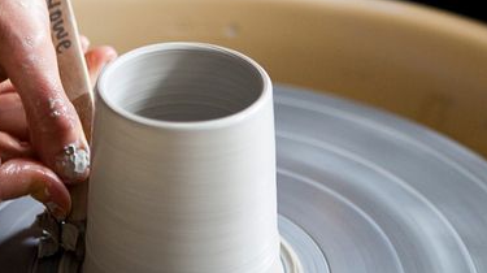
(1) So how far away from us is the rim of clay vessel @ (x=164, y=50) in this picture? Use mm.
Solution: Around 766 mm.
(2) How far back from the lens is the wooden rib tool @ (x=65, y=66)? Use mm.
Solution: Around 804 mm.
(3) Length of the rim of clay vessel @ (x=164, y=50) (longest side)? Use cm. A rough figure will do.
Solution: Around 8 cm.
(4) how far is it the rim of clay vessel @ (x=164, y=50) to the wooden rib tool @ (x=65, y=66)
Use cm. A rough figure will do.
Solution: Around 6 cm.
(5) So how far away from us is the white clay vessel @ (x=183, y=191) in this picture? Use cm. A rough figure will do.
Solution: Around 71 cm.
